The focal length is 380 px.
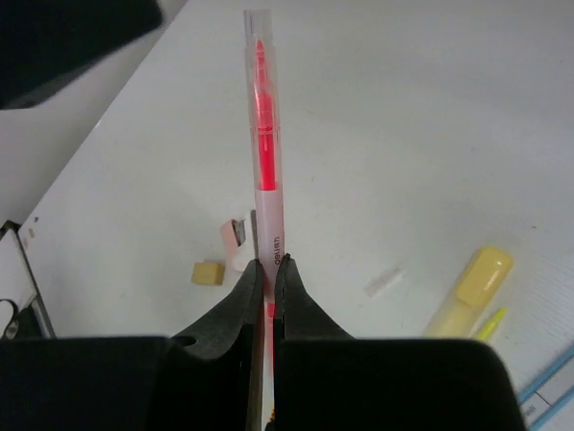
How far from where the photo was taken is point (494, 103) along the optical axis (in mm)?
312

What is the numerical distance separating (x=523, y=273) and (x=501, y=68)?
17.7cm

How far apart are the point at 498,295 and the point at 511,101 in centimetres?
15.9

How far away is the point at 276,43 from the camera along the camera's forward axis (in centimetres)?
48.7

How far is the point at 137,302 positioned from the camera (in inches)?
17.50

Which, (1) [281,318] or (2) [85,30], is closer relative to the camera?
(1) [281,318]

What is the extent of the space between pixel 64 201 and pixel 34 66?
1.828ft

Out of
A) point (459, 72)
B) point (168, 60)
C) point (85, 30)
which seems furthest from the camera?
point (168, 60)

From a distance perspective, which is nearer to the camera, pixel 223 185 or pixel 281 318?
pixel 281 318

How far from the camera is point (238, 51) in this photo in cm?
52.3

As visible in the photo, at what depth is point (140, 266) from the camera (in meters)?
0.465

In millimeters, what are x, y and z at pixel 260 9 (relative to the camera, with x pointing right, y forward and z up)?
(-38, 534, 290)

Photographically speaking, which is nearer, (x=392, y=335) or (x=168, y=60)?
(x=392, y=335)

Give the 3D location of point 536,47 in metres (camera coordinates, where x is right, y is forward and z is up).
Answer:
(0.206, 0.311, 0.139)

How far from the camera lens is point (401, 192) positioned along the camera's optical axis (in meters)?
0.326

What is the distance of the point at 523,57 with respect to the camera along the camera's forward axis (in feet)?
1.028

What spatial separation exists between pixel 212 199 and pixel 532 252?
319 mm

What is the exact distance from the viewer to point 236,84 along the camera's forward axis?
0.499m

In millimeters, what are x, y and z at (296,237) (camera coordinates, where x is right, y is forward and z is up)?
(9, 364, -21)

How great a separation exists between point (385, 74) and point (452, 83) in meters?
0.069

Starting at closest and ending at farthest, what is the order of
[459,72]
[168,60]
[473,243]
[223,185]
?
[473,243], [459,72], [223,185], [168,60]

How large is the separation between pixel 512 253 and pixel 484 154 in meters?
0.084

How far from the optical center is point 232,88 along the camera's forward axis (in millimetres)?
501
